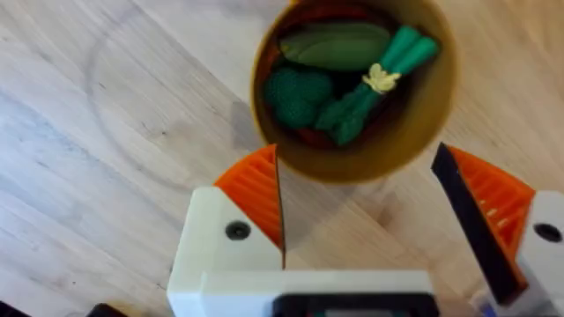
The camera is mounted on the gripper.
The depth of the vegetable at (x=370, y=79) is 10 inches.
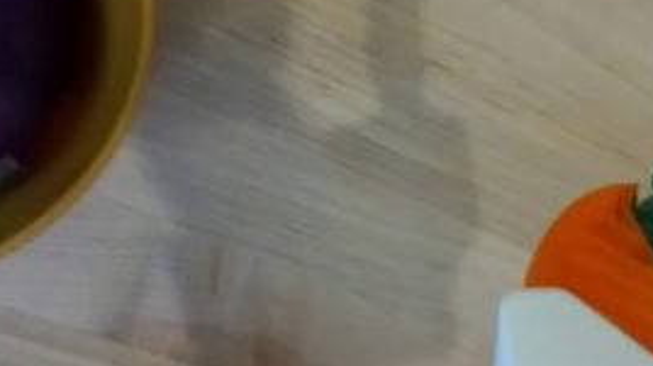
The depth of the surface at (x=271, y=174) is 14 inches.
